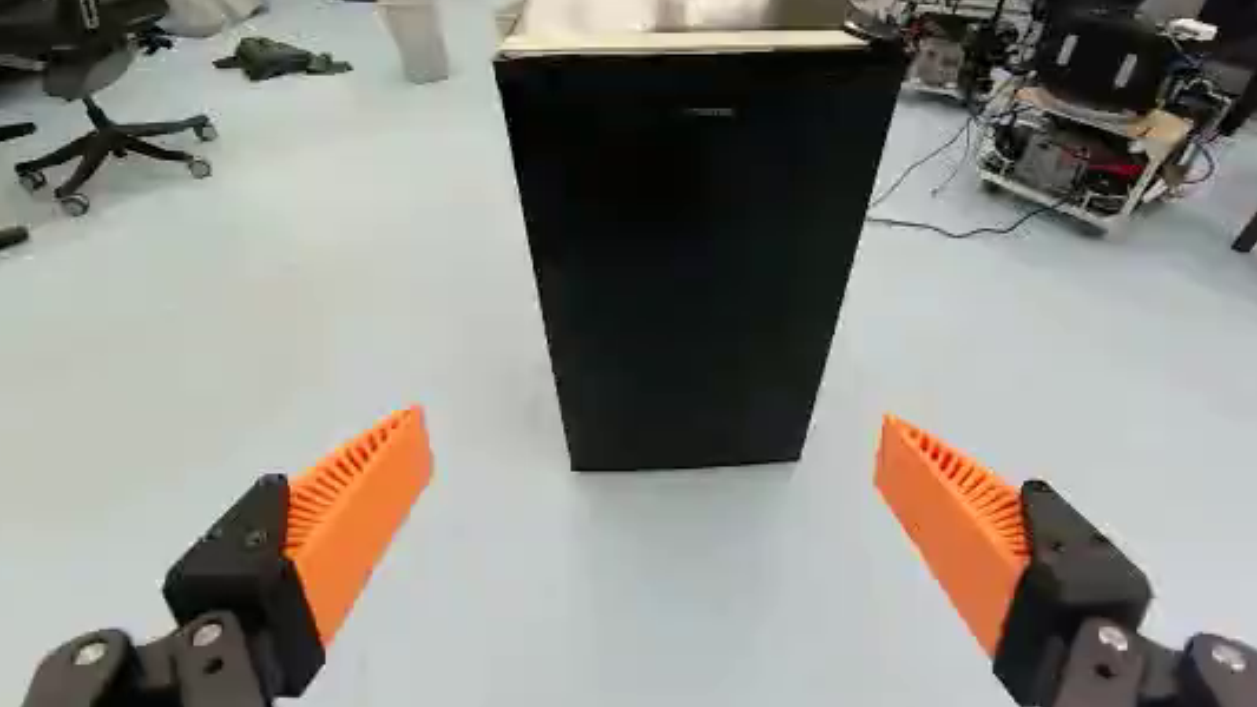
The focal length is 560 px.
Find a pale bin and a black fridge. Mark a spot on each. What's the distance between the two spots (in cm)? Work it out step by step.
Pale bin: at (411, 34), depth: about 259.8 cm
Black fridge: at (696, 255), depth: about 77.1 cm
Difference in the image plane: about 171.1 cm
Depth difference = 259.8 - 77.1 = 182.7 cm
Total distance = sqrt(difference in the image plane^2 + depth difference^2) = sqrt(171.1^2 + 182.7^2) = 250.3 cm
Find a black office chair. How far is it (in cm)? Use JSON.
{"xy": [93, 69], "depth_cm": 171.4}
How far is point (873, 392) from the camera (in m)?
1.243
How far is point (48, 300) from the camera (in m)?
1.497
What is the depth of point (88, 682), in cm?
9.0
